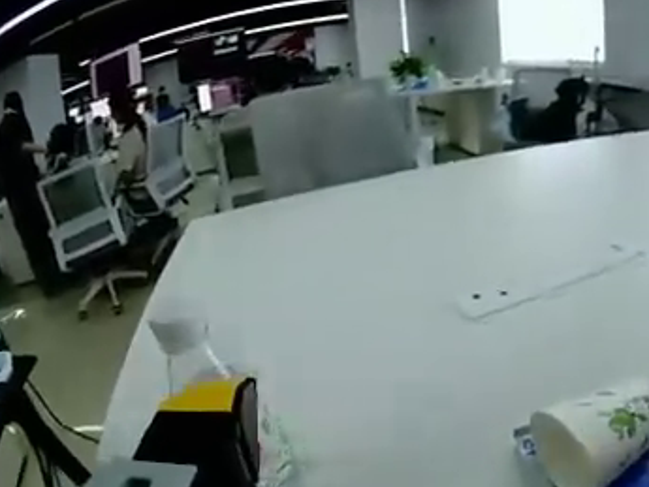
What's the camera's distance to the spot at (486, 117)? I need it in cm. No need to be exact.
314 cm.
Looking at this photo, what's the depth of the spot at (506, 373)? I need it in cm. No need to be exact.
33 cm.
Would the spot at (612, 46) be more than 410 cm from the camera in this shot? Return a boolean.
False
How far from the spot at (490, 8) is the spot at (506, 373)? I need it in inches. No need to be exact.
186 in.
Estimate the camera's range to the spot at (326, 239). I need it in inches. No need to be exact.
27 in.
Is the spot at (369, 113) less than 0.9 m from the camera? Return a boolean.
False
